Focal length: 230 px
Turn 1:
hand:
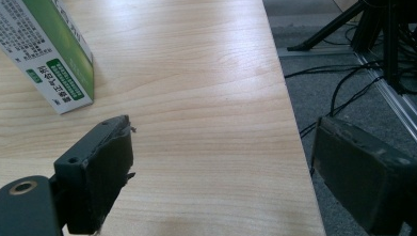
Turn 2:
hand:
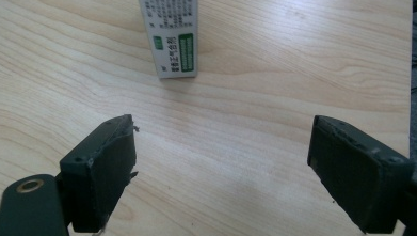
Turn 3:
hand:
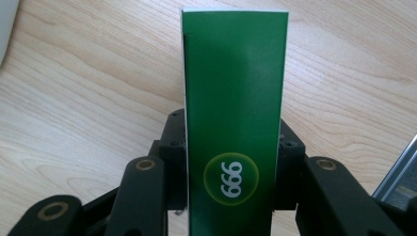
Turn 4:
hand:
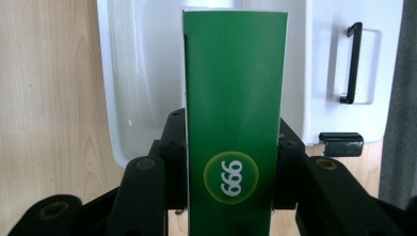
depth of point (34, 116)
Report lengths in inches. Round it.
11
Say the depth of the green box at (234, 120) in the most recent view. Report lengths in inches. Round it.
3
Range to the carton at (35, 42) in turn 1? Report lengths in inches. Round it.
5
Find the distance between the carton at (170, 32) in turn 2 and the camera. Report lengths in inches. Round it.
5
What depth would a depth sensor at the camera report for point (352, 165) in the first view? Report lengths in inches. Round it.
3
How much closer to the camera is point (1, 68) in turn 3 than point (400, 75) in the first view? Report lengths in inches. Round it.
33
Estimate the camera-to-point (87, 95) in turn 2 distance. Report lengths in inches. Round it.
6
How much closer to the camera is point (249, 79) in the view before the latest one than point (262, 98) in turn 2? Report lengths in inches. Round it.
4
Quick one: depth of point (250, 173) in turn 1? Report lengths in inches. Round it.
5
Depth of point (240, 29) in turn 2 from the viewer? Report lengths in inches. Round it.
7
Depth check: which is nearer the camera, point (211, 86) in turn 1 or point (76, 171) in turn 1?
point (76, 171) in turn 1
